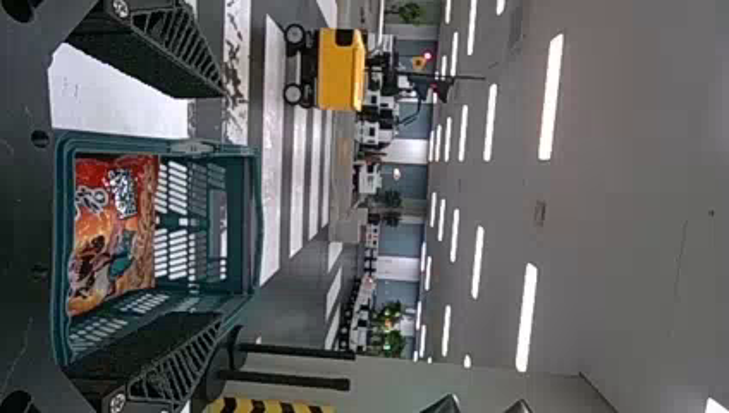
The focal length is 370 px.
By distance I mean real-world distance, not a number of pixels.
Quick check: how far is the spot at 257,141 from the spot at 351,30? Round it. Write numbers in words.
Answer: Five feet
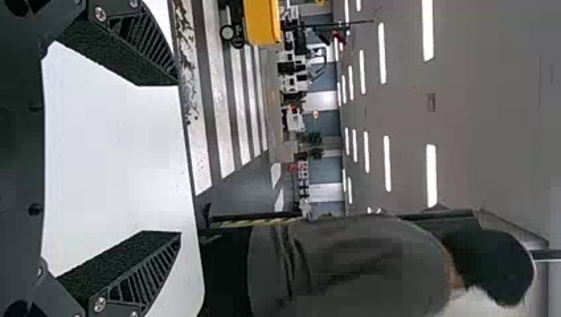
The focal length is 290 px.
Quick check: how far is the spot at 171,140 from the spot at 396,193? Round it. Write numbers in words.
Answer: Nineteen feet
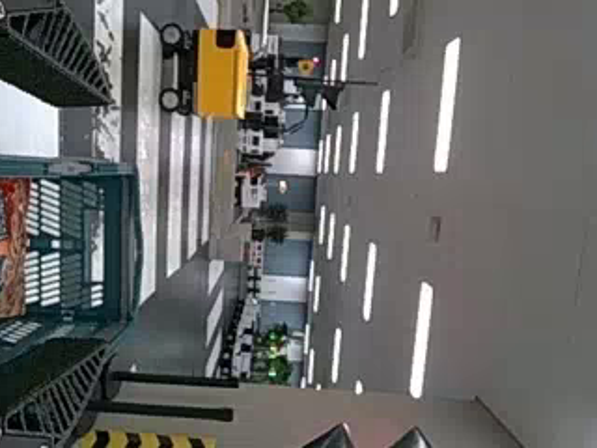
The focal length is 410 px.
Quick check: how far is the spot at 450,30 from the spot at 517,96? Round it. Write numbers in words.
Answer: Five feet
